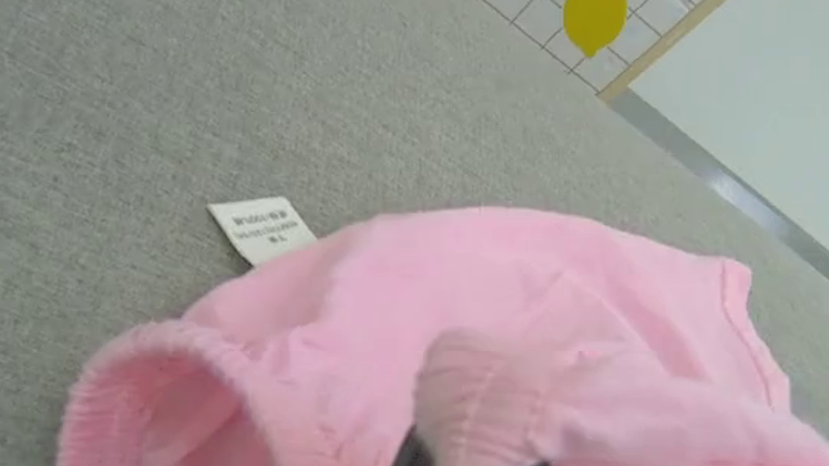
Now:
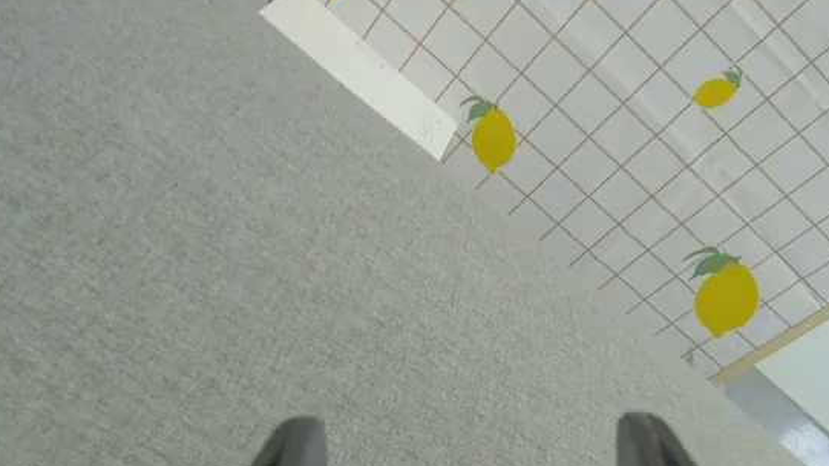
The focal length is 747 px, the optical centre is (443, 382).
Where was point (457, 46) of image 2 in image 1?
out of view
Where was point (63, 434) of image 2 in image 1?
out of view
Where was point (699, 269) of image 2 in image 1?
out of view
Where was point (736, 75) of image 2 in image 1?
out of view
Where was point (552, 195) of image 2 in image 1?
out of view
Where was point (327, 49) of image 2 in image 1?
out of view
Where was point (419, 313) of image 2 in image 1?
out of view
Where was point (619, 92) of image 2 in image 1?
out of view
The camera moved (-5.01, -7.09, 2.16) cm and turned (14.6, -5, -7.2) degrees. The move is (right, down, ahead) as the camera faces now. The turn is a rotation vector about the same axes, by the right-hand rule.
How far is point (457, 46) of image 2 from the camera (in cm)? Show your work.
In image 1: out of view, so can't triangulate
Estimated depth ≈ 76.4 cm
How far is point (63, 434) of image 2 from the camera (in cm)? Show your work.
In image 1: out of view, so can't triangulate
Estimated depth ≈ 16.0 cm
